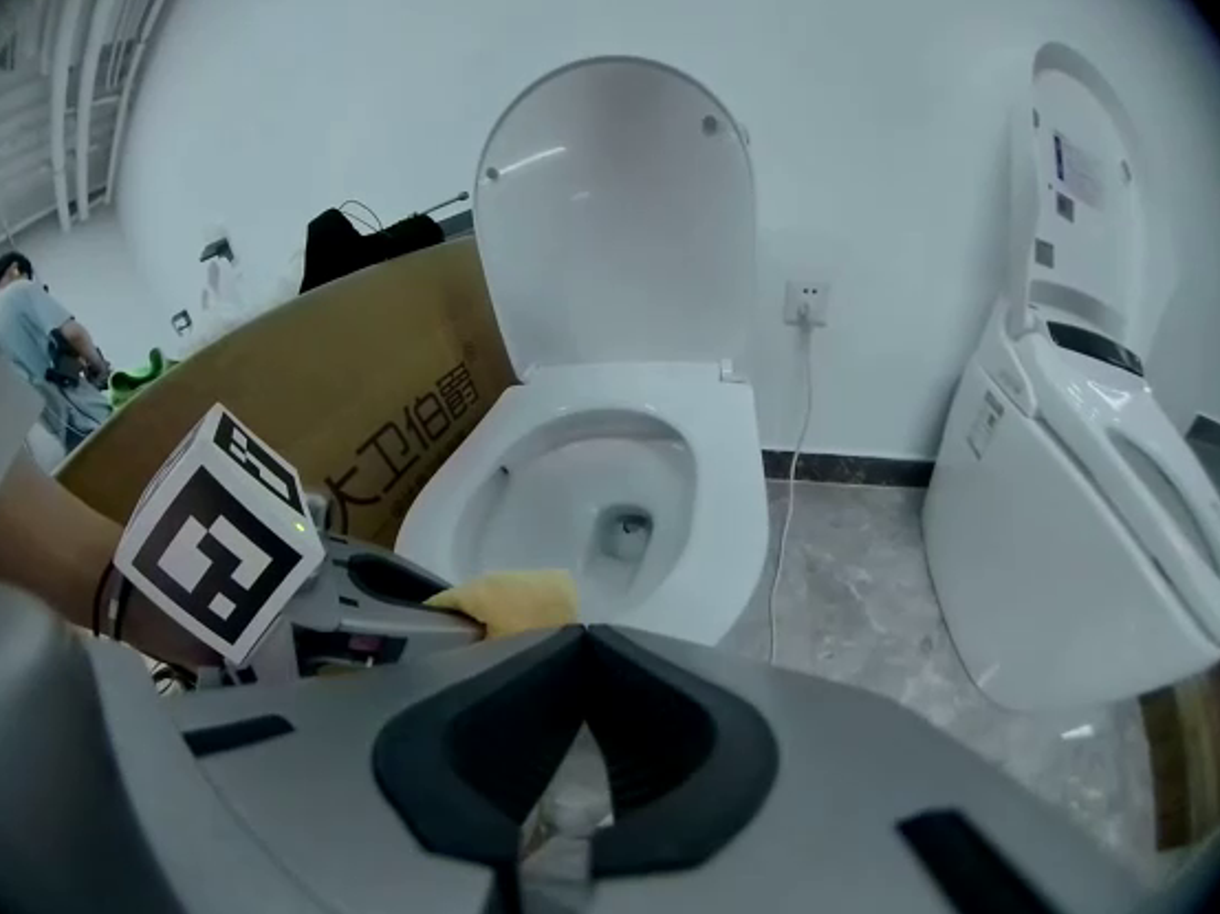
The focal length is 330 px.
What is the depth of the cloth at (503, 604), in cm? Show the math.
Actual size ≈ 7.8 cm
Endpoints: (456, 612), (575, 592)
Apparent size = sqrt((575 - 456)^2 + (612 - 592)^2) = 121 px
Distance = focal length * actual size / apparent size = 330 * 7.8 / 121 = 21.3 cm
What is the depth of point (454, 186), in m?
0.546
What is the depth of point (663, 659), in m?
0.079
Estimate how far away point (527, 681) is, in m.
0.076
